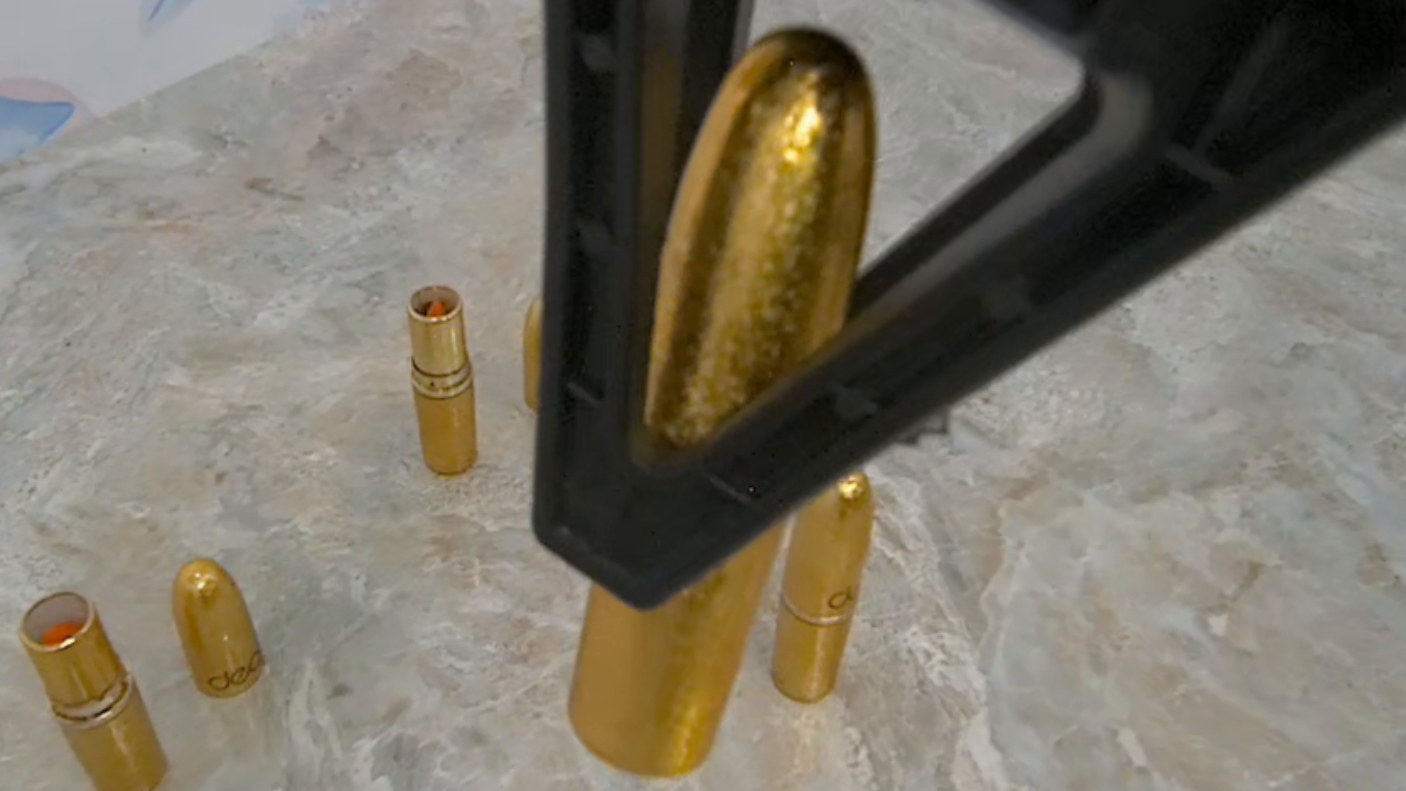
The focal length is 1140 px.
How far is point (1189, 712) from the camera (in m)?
0.308
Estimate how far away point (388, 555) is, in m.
0.349
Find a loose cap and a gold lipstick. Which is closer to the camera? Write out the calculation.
Loose cap: pixel (218, 628), depth ≈ 30.1 cm
Gold lipstick: pixel (747, 269), depth ≈ 10.3 cm
Depths: 10.3 < 30.1
Answer: gold lipstick
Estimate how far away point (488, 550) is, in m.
0.350
